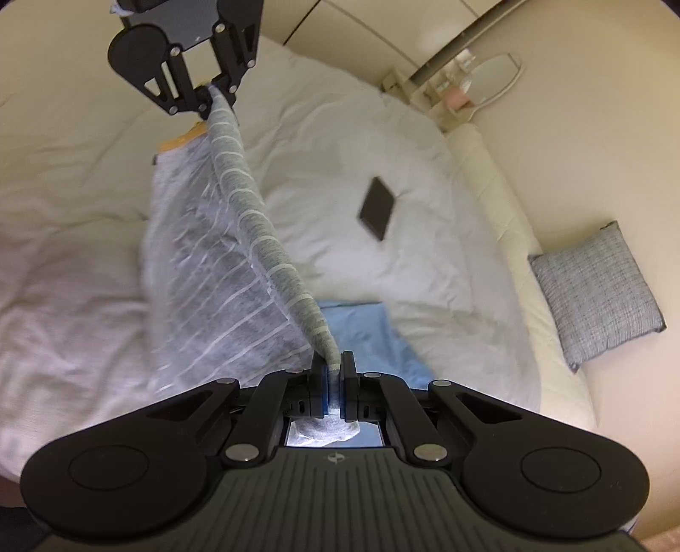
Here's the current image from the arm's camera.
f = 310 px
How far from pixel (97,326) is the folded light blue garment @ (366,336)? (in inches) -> About 16.7in.
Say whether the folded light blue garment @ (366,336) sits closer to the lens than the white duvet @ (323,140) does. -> Yes.
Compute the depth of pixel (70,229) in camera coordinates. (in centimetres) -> About 31.8cm.
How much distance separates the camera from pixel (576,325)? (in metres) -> About 0.787m.
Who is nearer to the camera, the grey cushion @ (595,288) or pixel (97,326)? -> Pixel (97,326).
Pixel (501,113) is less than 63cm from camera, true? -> No.
